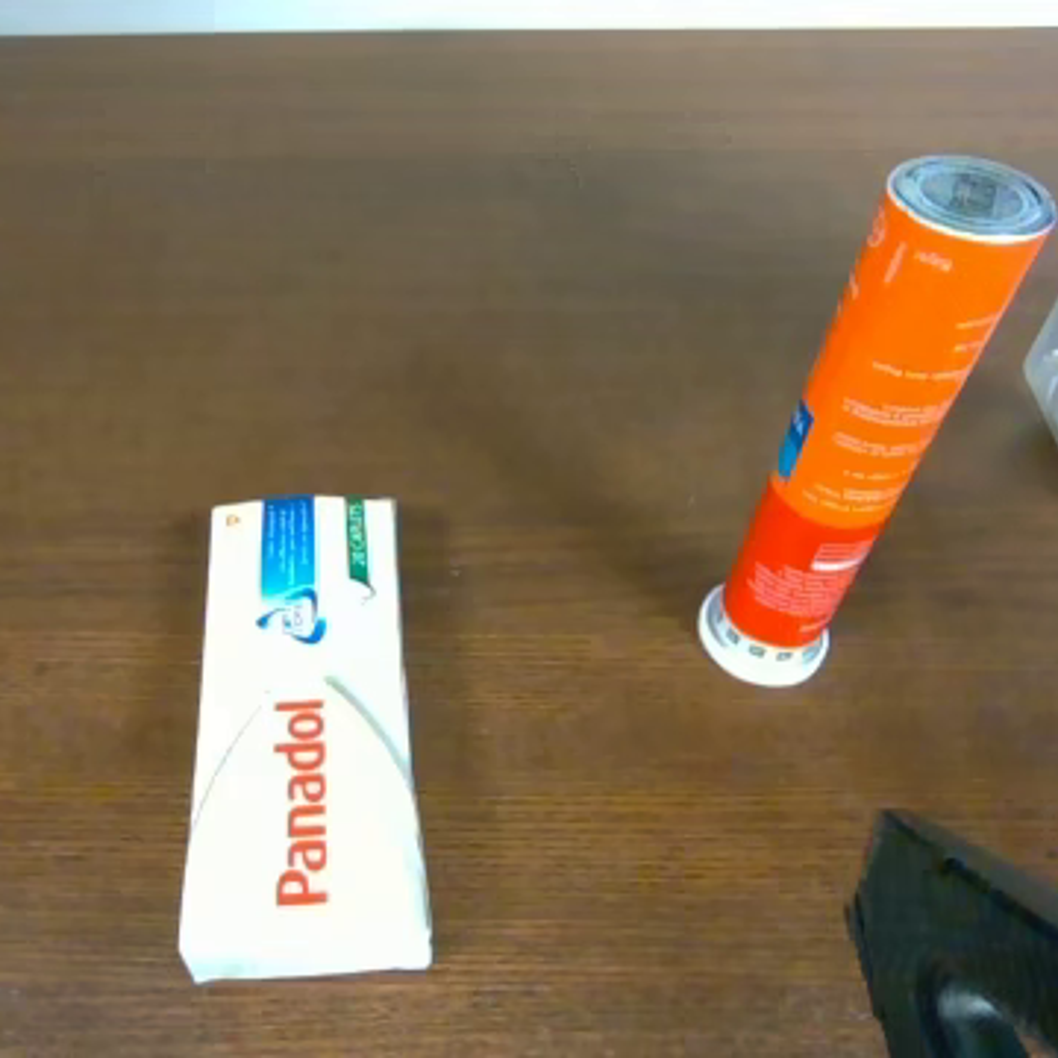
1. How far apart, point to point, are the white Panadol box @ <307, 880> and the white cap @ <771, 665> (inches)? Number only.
5.5
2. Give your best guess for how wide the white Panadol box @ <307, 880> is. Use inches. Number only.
1.9
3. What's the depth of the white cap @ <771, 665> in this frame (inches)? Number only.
10.2
